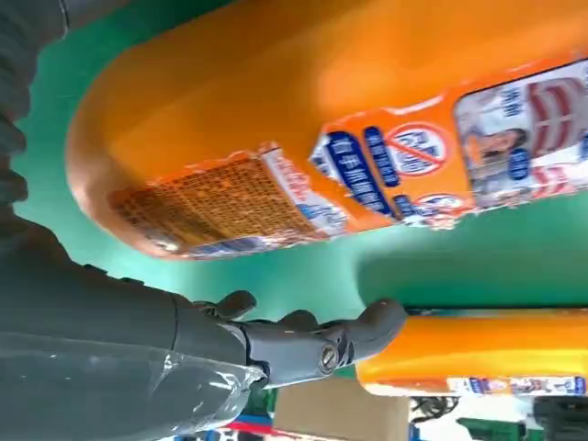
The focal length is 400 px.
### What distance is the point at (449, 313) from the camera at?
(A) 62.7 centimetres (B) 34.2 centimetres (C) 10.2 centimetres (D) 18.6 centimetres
B

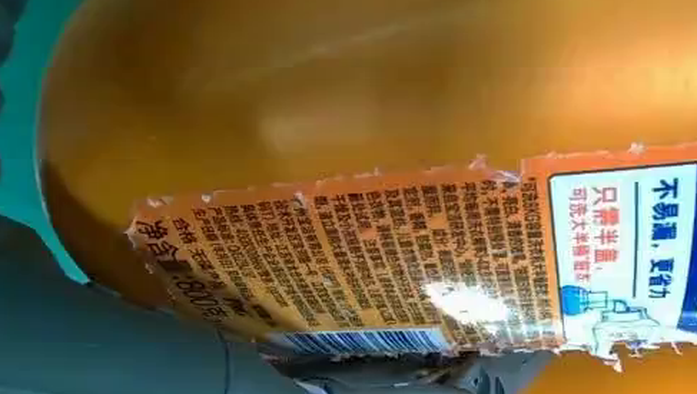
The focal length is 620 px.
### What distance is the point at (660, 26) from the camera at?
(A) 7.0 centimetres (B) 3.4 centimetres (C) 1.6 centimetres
A

